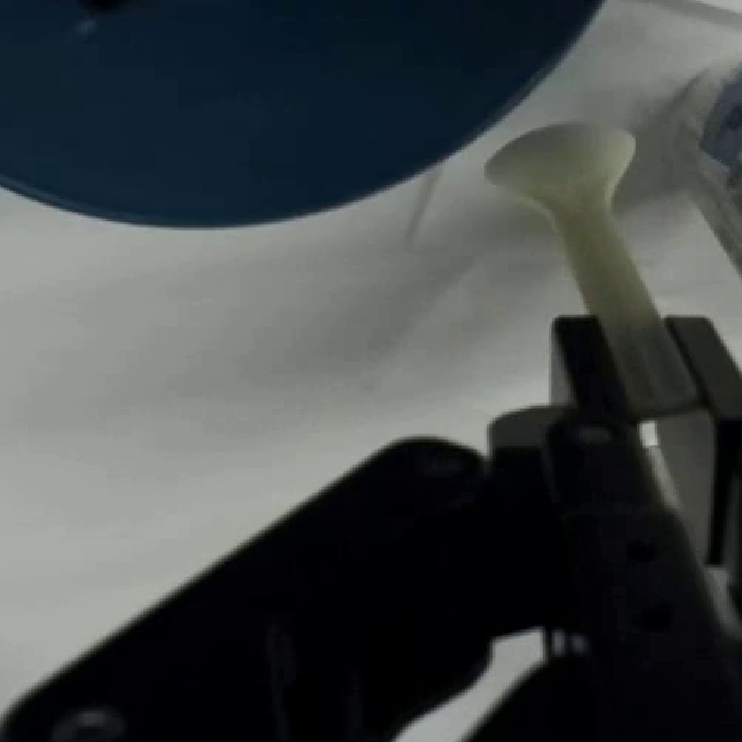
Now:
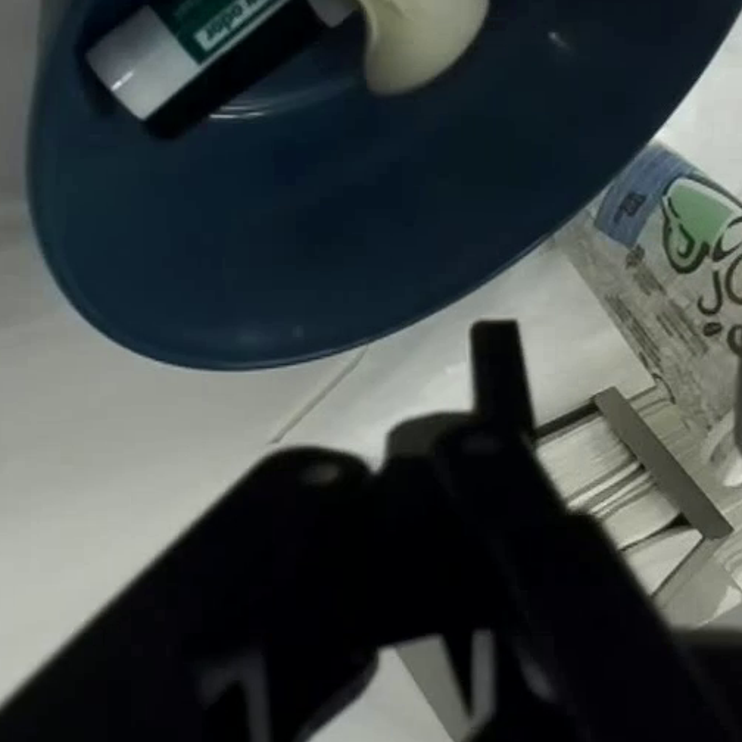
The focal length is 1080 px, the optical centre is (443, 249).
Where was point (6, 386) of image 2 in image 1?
[37, 275]
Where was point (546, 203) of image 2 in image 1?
[505, 64]
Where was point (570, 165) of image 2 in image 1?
[530, 19]
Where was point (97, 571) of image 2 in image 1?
[215, 505]
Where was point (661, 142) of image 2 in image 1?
out of view
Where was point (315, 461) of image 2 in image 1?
on the gripper
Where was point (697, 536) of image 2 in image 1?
out of view
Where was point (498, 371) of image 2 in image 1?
on the gripper
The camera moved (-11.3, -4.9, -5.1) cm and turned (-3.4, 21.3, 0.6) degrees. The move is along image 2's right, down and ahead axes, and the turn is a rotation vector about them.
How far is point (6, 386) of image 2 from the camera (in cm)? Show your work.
In image 1: (37, 275)
Lens distortion: small
With the camera's turn undone = (37, 275) rotated by (3.4, -21.3, -0.6) degrees = (-526, 216)
Parallax in x = -526 - 6 = -532 px
Pixels from centre = -526 - 443 = -969 px
Depth = (focal length · move right - pixels from centre · move ahead) / parallax = (1080 · (-11.3) - (-969) · (-5.1)) / (-532) = (-12204 - 4941.9) / (-532) = -17145.9 / (-532) = 32.2 cm
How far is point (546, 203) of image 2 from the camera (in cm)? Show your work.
In image 1: (505, 64)
Lens distortion: small
With the camera's turn undone = (505, 64) rotated by (3.4, -21.3, -0.6) degrees = (87, -13)
Parallax in x = 87 - 546 = -459 px
Pixels from centre = 87 - 443 = -356 px
Depth = (focal length · move right - pixels from centre · move ahead) / parallax = (1080 · (-11.3) - (-356) · (-5.1)) / (-459) = (-12204 - 1815.6) / (-459) = -14019.6 / (-459) = 30.5 cm
